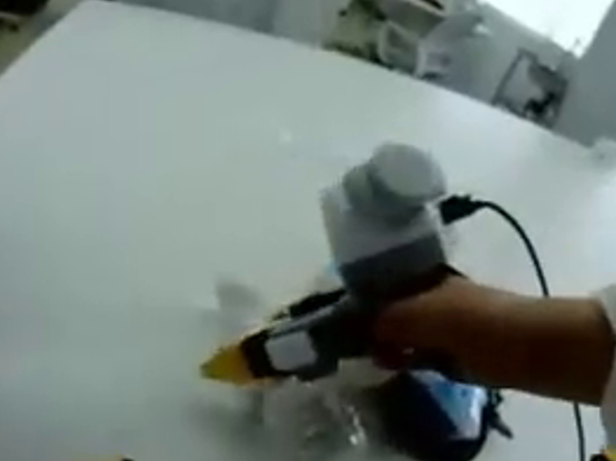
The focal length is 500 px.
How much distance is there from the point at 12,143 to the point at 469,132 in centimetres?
92.6

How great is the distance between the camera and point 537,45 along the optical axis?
3.370m

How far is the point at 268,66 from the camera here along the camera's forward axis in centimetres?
96.8

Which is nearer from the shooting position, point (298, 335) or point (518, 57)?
point (298, 335)

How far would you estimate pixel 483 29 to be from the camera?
3213 millimetres

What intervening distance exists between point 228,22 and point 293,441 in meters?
1.128

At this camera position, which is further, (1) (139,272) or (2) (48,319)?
(1) (139,272)

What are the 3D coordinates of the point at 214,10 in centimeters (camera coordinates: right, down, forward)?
(-24.8, -56.6, 118.0)

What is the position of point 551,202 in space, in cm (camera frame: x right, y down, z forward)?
(49.5, -6.1, 92.9)

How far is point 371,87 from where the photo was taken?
1.086 metres

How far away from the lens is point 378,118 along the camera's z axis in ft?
3.073

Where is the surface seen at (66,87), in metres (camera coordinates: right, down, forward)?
(-0.358, -0.212, 0.652)

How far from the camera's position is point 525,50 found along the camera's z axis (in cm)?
311.6

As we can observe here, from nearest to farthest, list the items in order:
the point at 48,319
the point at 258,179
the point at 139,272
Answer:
the point at 48,319
the point at 139,272
the point at 258,179

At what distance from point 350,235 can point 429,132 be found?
76.2cm

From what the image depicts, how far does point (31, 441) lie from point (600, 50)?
3.606 m

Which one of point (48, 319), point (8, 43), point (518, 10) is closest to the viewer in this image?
point (48, 319)

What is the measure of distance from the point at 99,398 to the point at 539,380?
0.291 meters

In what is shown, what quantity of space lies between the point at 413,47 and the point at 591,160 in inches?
72.80

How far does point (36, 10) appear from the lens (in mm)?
2854

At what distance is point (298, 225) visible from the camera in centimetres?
56.9

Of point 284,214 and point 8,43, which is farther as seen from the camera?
point 8,43

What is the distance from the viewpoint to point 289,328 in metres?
0.294
